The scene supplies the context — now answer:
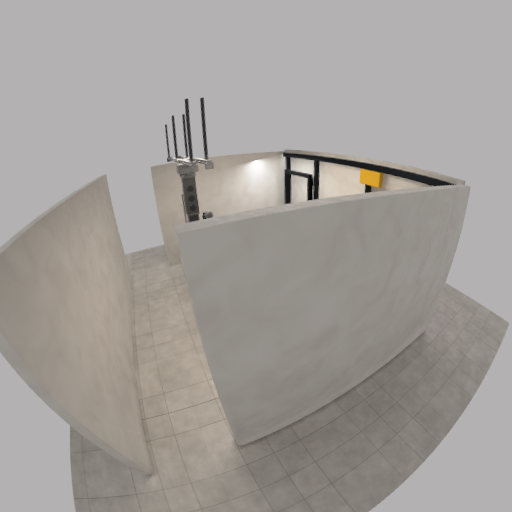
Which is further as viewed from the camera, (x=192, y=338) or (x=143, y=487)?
(x=192, y=338)

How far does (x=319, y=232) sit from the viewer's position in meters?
1.158

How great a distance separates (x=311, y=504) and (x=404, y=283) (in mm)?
2240

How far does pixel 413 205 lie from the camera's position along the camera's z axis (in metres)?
1.478

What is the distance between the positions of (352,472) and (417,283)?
2.019 metres

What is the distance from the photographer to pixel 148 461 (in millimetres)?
1637

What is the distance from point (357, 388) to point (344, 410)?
358 millimetres

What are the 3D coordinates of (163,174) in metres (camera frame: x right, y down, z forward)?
(-1.889, -1.664, 4.487)

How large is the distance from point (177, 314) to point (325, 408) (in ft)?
9.037

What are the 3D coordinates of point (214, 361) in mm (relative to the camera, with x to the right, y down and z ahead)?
(-226, 574, 1213)

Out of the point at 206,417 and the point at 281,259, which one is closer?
the point at 281,259

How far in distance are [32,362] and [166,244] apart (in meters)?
4.515

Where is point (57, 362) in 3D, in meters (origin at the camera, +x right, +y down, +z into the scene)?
(-1.216, 0.652, 1.020)

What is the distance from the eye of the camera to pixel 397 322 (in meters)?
2.201

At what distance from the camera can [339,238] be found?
124.1 cm

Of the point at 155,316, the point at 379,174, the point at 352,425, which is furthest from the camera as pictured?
the point at 155,316

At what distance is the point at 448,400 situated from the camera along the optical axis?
1.939 metres

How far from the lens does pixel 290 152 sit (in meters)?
5.231

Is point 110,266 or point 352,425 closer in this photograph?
point 352,425

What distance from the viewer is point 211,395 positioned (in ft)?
8.238

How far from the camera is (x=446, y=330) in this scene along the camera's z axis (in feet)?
9.747

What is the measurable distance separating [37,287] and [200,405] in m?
2.157

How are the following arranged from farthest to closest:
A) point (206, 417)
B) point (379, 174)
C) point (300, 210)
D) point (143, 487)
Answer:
point (379, 174)
point (206, 417)
point (143, 487)
point (300, 210)
